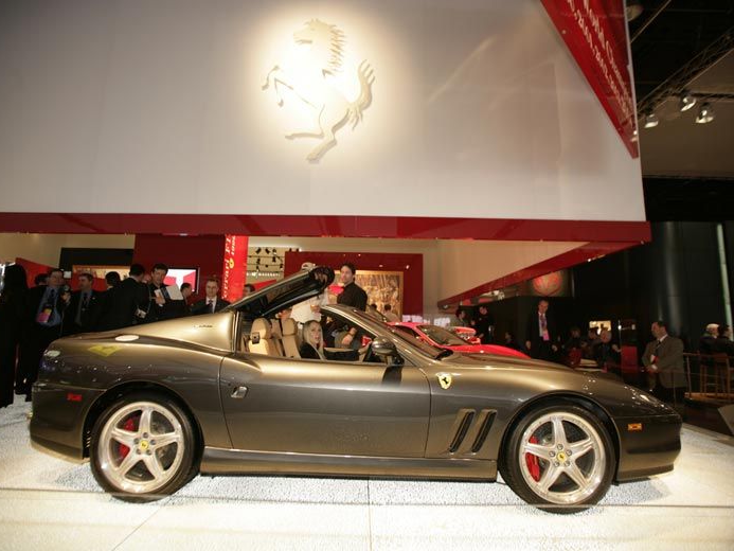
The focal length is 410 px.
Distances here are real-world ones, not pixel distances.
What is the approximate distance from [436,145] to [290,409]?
3813mm

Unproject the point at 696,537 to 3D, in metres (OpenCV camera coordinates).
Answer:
(1.27, 1.01, 1.65)

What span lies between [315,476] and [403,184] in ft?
11.5

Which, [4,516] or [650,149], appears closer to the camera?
[4,516]

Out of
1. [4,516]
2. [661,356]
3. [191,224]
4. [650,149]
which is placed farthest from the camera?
[650,149]

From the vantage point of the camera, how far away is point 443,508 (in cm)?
208

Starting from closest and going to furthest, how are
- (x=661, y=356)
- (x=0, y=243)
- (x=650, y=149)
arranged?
(x=661, y=356)
(x=0, y=243)
(x=650, y=149)

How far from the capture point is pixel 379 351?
6.86 ft

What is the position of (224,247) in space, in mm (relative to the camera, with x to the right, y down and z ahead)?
(-2226, -435, 6324)

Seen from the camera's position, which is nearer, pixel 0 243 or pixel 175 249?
pixel 175 249

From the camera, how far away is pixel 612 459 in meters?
2.16

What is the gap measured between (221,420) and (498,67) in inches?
201

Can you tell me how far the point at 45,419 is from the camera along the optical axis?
7.27ft

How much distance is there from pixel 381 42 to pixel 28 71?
450cm

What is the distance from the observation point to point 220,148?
4870mm

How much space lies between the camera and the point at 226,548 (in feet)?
5.07

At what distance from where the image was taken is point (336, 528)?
180cm

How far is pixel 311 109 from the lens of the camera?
4.99 m

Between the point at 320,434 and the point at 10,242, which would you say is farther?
the point at 10,242

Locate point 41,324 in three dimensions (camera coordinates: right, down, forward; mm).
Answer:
(-3660, 554, 4498)

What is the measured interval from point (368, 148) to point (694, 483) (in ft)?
13.6

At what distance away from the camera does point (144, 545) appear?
1536 mm

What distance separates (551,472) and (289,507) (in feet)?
4.41
